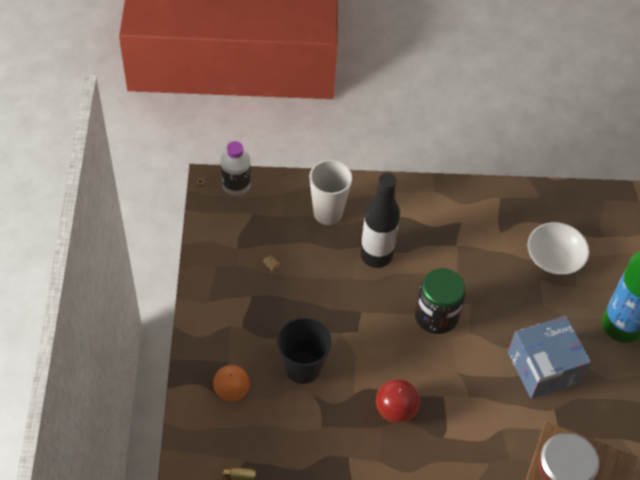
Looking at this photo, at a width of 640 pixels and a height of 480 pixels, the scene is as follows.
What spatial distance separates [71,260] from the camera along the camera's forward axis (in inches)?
74.57

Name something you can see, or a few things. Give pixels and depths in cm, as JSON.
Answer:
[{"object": "bowl", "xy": [558, 248], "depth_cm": 217.1}, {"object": "box", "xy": [548, 357], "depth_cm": 196.4}]

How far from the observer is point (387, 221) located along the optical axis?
6.618ft

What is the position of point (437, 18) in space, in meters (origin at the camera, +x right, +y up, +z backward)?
(0.339, 0.639, -3.401)

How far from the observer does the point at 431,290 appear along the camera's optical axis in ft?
6.536

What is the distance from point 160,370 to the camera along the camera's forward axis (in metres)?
2.755

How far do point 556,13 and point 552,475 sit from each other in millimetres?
2017

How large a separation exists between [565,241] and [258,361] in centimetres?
61.4

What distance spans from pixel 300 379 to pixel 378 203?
0.325 metres

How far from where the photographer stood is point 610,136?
3187 millimetres

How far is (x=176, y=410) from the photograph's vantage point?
1.970m

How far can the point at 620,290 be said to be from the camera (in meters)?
1.984

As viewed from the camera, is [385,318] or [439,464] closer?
[439,464]

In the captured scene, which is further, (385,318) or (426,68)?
(426,68)

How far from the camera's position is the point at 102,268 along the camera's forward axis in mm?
2203

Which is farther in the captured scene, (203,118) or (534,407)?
(203,118)

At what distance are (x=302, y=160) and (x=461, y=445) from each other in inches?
51.35

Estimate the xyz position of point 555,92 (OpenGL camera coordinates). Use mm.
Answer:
(652, 408, -3265)
